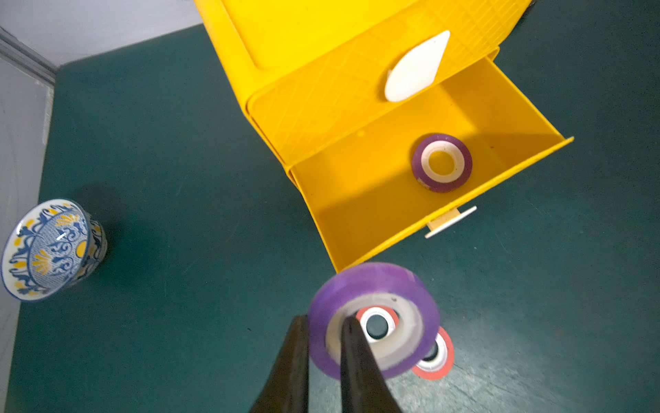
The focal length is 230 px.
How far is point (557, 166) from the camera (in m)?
0.28
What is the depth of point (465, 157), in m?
0.22
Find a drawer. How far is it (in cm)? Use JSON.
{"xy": [370, 204], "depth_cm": 23.2}
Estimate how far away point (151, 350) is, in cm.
29.3
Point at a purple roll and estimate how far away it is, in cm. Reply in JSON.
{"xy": [438, 142], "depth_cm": 22.3}
